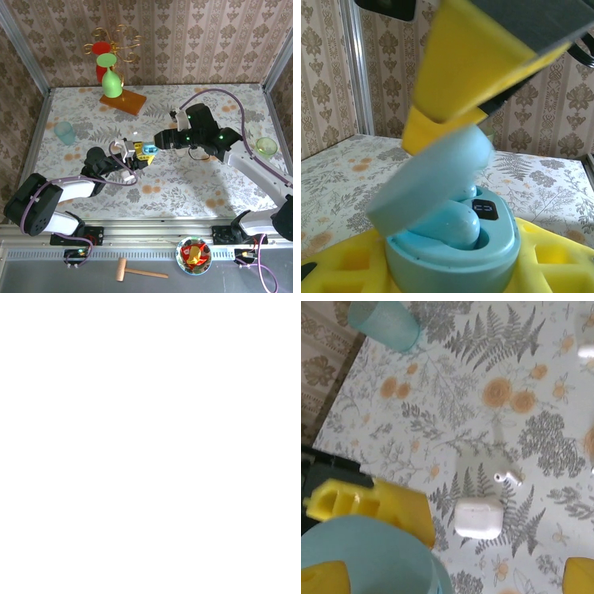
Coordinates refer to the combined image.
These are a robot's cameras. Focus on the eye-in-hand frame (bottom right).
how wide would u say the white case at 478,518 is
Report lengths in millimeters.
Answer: Just about 56 millimeters.
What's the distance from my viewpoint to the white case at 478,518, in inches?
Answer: Depth: 13.4 inches.
